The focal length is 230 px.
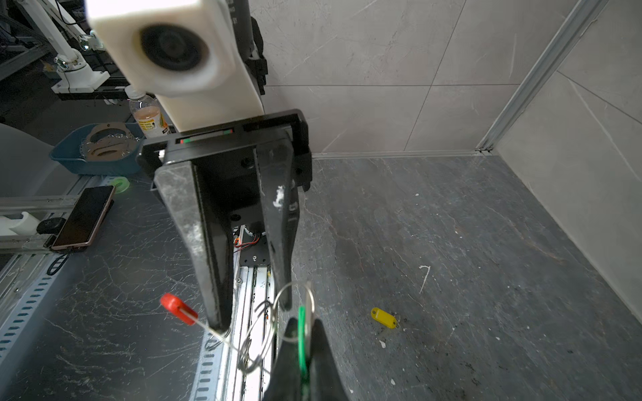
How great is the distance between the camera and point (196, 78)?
90 millimetres

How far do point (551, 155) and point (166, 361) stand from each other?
101.2 centimetres

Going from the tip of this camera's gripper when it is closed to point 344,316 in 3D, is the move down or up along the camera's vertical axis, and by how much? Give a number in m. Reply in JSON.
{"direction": "down", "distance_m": 0.162}

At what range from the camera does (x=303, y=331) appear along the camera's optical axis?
0.250 ft

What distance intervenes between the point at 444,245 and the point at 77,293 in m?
0.799

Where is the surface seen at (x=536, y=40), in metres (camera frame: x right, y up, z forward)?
(0.597, 0.388, 0.586)

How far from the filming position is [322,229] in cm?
55.8

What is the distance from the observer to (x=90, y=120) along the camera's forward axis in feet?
3.097

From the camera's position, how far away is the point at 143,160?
0.138 metres

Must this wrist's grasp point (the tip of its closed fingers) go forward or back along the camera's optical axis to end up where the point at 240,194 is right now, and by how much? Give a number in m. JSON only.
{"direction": "forward", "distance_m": 0.066}

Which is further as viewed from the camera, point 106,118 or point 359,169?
point 106,118

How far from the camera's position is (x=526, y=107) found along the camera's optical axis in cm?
68.3

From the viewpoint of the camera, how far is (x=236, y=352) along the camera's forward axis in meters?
0.396

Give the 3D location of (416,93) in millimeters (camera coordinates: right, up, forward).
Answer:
(326, 299, 671)

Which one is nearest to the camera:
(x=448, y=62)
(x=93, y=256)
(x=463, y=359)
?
(x=463, y=359)

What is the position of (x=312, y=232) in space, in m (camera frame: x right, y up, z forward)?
(0.013, -0.074, 0.552)

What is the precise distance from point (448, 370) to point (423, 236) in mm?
254

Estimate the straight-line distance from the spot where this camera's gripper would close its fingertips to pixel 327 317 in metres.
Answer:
0.381

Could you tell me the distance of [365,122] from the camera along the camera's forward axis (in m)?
0.730

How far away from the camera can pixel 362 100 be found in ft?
2.220

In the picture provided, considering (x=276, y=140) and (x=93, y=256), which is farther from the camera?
(x=93, y=256)

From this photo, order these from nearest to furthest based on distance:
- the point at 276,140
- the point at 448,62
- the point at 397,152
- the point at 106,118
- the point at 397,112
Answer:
the point at 276,140 < the point at 448,62 < the point at 397,112 < the point at 397,152 < the point at 106,118

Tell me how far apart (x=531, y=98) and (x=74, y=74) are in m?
1.636

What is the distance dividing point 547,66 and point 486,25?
8.76 inches

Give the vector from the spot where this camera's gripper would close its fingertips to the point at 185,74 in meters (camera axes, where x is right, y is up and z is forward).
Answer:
(-0.046, 0.097, -0.007)

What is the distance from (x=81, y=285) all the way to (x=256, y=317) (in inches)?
14.79

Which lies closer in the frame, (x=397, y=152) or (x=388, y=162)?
(x=388, y=162)
